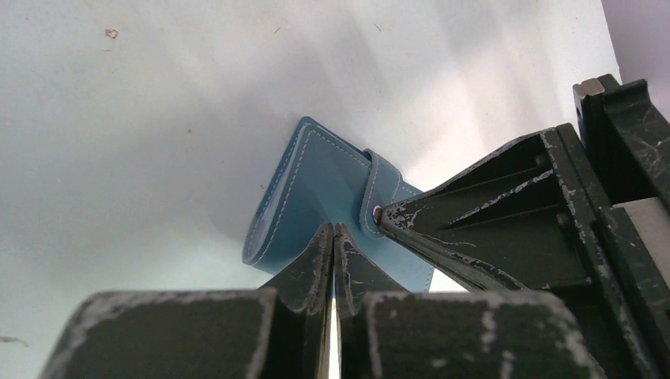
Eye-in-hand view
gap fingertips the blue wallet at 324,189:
2.0 centimetres
